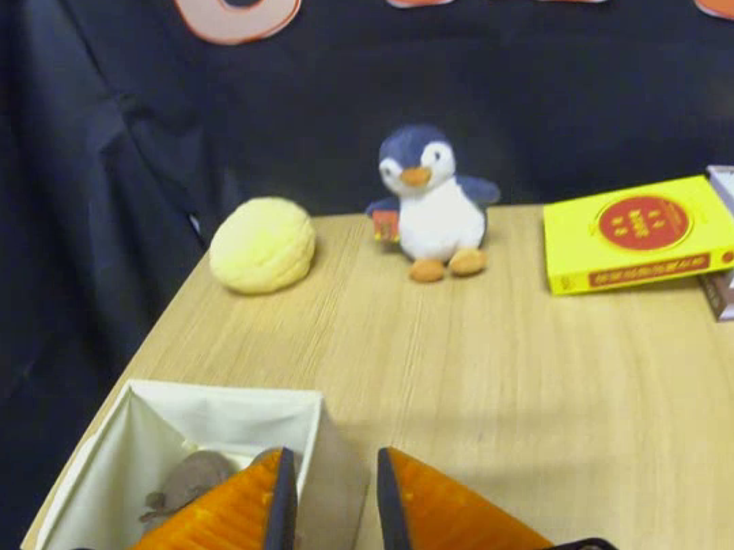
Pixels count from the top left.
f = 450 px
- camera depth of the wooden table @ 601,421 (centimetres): 37.0
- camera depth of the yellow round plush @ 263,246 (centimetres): 64.0
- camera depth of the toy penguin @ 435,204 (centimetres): 58.6
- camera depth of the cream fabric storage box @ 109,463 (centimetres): 32.1
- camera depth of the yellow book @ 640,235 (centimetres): 47.3
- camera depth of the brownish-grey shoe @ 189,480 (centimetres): 36.8
